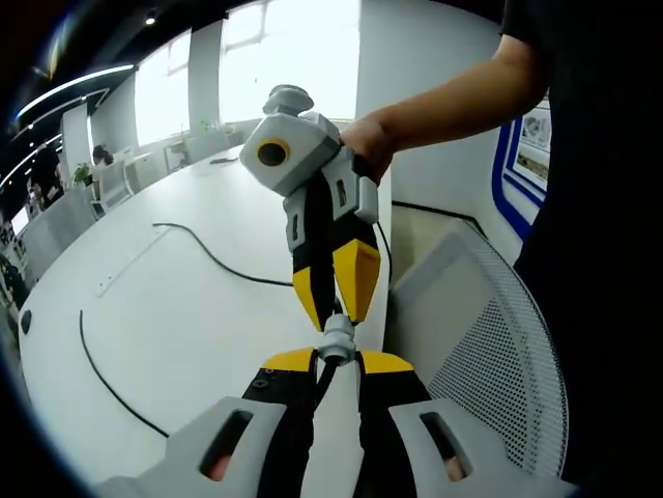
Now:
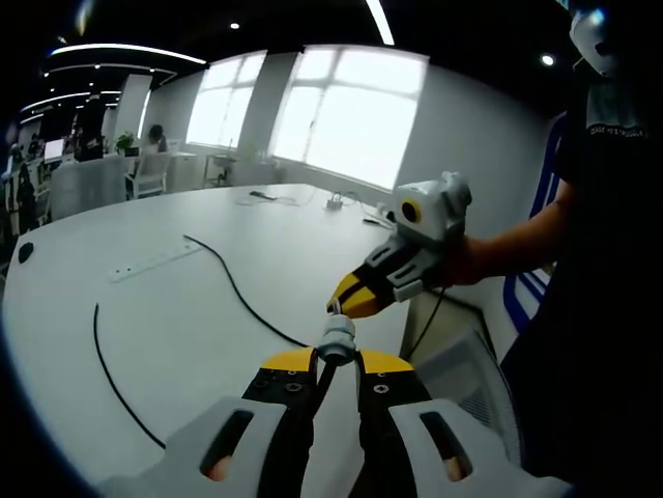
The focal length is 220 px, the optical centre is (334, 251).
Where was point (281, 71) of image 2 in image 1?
[210, 42]
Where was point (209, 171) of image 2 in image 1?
[170, 161]
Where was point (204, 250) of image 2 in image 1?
[173, 229]
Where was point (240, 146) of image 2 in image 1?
[192, 126]
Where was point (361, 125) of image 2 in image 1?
[306, 65]
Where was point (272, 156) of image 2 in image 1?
[226, 123]
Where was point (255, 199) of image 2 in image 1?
[216, 166]
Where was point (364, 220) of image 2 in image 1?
hidden
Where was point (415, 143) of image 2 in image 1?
[367, 68]
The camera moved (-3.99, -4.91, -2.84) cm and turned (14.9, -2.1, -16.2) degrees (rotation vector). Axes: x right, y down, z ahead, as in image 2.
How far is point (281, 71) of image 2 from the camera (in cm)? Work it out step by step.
Match in image 1: (210, 42)
Lens distortion: too large to triangulate
Depth by eye ~ 243.4 cm
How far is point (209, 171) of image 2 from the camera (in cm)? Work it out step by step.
Match in image 1: (170, 161)
Lens distortion: too large to triangulate
Depth by eye ~ 299.7 cm
